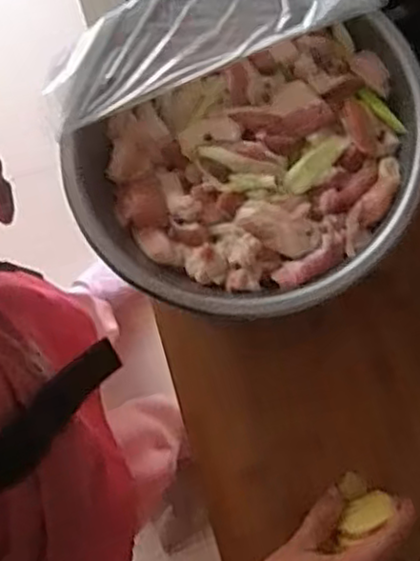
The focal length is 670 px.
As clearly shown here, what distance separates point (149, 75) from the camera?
55.2 cm

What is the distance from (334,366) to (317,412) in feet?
0.137

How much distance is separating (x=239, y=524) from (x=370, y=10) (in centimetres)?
43.2

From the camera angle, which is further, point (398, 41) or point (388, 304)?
point (388, 304)

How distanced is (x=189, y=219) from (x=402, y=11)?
0.296 m

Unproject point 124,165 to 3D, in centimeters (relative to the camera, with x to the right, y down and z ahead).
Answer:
(-7.3, -10.1, 58.9)

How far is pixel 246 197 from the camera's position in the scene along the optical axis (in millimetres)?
553

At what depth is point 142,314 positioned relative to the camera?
1457 mm

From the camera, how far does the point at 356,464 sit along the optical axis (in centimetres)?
58.5

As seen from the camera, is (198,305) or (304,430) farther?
(304,430)

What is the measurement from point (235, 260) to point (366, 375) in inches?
6.31

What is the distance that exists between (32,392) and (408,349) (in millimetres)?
309

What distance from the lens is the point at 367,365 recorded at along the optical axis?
1.971ft

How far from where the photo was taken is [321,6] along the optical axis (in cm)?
53.4

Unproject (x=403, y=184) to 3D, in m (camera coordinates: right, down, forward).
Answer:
(0.157, -0.077, 0.526)

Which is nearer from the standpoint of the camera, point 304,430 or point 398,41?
point 398,41

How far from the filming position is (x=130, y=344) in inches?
56.55

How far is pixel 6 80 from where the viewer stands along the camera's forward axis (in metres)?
1.843

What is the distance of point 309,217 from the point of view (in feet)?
1.799

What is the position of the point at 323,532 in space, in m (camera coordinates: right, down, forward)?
(0.091, 0.192, 0.557)

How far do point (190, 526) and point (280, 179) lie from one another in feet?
3.327
